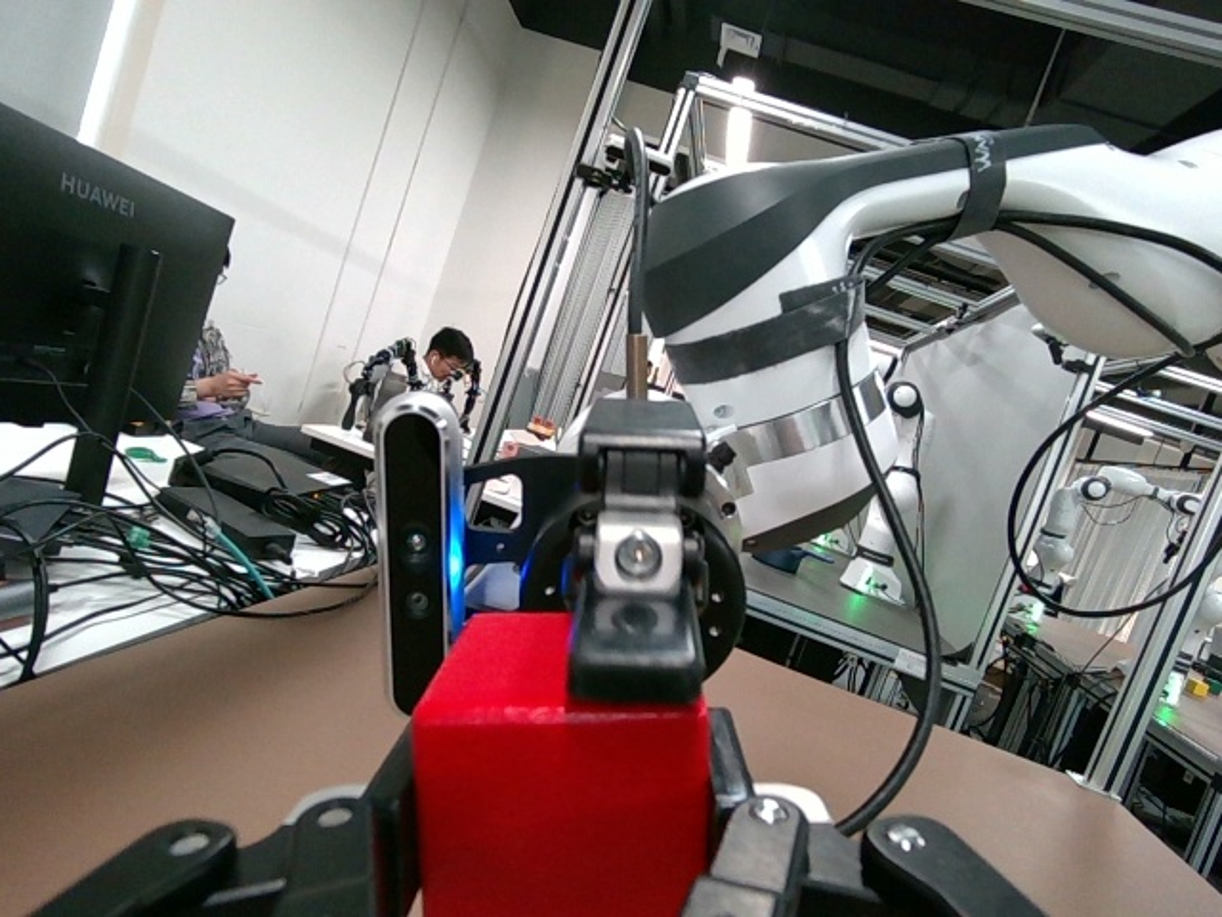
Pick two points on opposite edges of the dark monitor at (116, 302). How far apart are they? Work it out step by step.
Real size ≈ 32.1 cm
Edge pixels: (116, 161), (116, 434)
Size in pixels = 434 − 161 = 273 px
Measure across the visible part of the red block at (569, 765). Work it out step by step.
Real size ≈ 4.8 cm
Edge pixels: (415, 765), (707, 765)
Size in pixels = 707 − 415 = 292 px
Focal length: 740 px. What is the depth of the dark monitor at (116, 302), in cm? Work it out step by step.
Distance = focal length × real size / size in pixels = 740 × 32.1 / 273 = 87.0 cm
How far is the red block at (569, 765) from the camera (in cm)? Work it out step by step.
Distance = focal length × real size / size in pixels = 740 × 4.8 / 292 = 12.2 cm
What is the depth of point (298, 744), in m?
0.598
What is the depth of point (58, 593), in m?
0.709
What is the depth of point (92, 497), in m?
0.867
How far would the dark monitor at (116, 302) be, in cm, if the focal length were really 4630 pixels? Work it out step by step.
Distance = focal length × real size / size in pixels = 4630 × 32.1 / 273 = 544.4 cm
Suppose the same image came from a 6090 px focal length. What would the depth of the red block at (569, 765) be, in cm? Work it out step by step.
Distance = focal length × real size / size in pixels = 6090 × 4.8 / 292 = 100.1 cm
